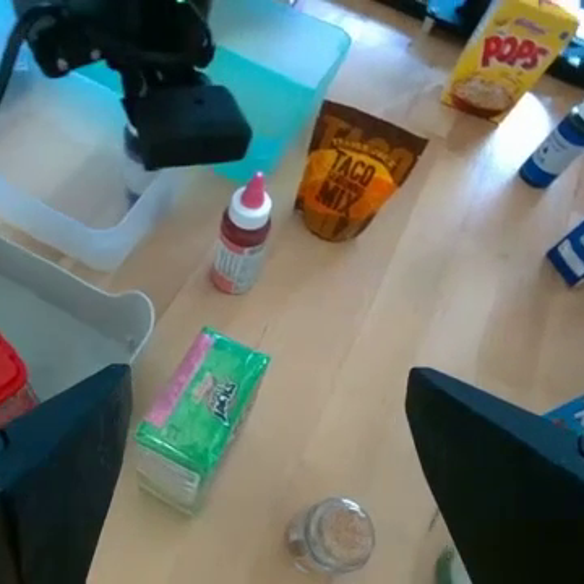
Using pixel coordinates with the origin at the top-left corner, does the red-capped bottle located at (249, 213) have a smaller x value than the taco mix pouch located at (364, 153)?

yes

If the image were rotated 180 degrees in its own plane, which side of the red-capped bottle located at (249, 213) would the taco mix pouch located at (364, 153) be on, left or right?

left

